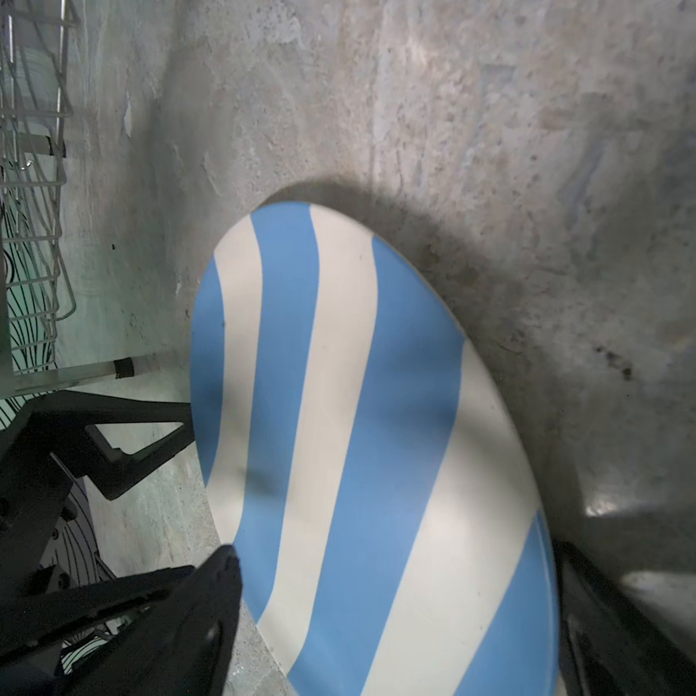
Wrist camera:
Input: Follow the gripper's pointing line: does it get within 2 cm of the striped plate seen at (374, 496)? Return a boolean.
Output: true
